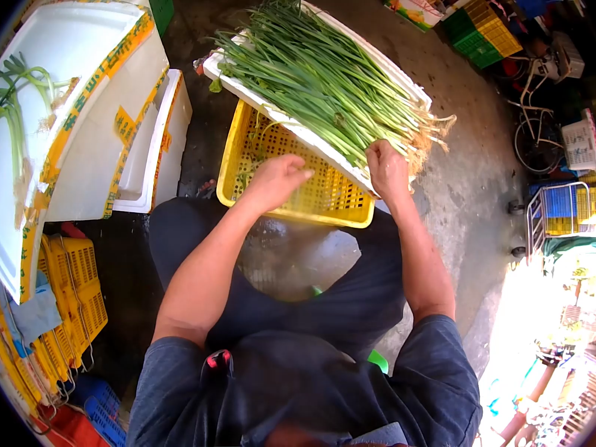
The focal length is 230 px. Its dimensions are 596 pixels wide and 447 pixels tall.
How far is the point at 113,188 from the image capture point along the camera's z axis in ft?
1.384

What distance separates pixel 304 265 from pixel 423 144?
2.114ft

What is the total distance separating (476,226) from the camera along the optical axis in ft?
4.360

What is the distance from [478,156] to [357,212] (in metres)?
1.491

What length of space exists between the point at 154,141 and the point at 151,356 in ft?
1.746

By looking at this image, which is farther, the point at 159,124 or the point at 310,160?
the point at 310,160

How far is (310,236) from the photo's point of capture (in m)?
0.962

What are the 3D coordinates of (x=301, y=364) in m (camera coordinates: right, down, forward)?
(0.003, 0.197, 0.274)

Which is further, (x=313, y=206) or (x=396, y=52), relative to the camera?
(x=396, y=52)

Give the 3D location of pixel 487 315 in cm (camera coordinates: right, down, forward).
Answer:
(169.9, 86.5, 140.9)

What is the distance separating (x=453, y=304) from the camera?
340 mm

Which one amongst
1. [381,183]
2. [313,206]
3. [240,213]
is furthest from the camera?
[313,206]

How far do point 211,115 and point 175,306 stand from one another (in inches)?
31.47

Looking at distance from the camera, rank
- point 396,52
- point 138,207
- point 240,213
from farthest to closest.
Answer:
point 396,52
point 138,207
point 240,213

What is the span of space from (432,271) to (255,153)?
75.7 centimetres

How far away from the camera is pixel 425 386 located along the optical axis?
18.2cm

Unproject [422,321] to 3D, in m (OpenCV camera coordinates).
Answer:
(0.214, 0.173, 0.327)

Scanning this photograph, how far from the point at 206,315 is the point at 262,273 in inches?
23.28

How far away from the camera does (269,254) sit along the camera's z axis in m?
0.915

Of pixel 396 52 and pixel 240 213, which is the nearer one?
pixel 240 213

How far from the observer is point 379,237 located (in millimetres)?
626

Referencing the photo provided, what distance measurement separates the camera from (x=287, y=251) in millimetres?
929

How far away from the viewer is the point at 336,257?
992 mm
